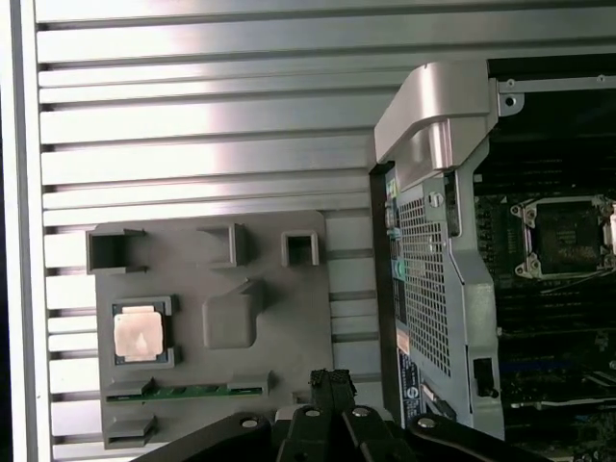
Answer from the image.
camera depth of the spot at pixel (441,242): 225 mm
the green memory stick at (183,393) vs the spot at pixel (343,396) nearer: the spot at pixel (343,396)
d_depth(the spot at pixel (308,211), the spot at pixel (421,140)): 135 mm
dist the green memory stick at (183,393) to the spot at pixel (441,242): 260 mm
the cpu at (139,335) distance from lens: 340 mm
